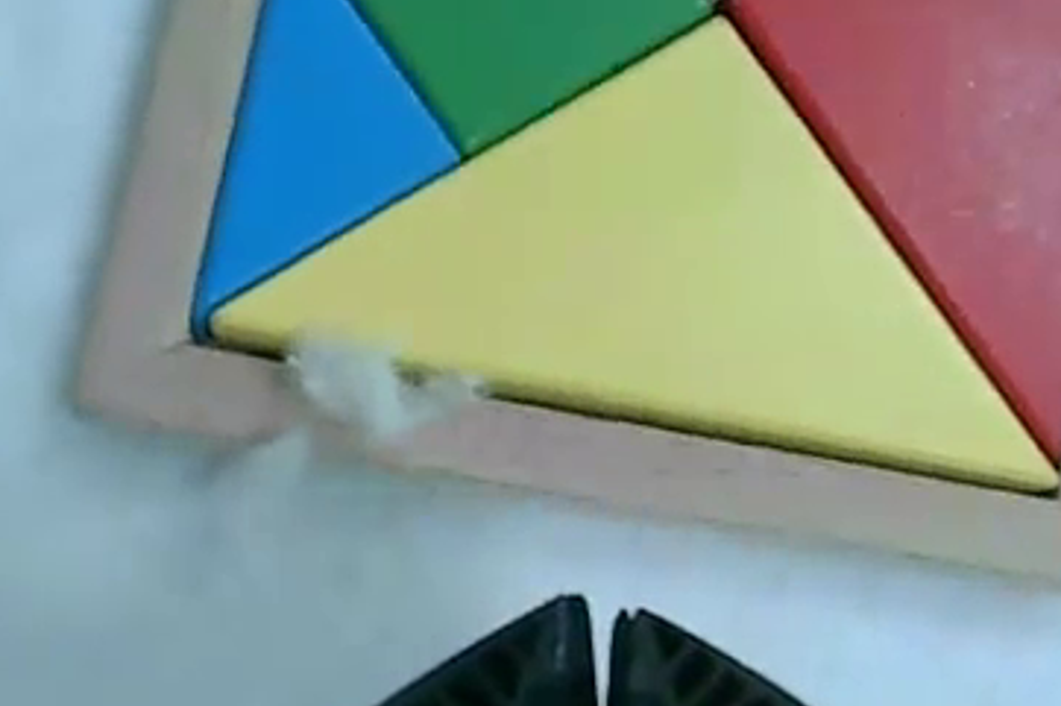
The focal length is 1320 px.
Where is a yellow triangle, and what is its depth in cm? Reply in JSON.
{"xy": [655, 259], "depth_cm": 16.3}
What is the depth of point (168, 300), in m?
0.155
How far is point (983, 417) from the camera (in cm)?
16.5
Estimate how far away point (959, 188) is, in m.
0.170
